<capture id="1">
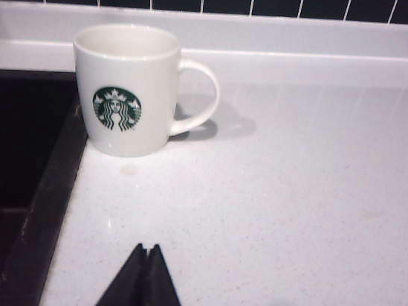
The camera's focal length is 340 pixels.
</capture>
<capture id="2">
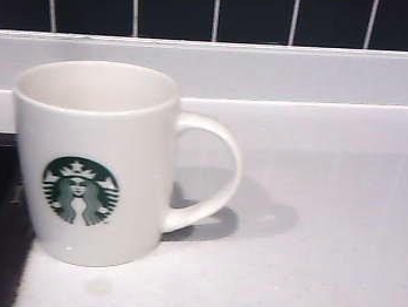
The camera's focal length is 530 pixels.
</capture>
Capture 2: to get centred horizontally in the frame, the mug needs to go right.
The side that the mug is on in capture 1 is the left.
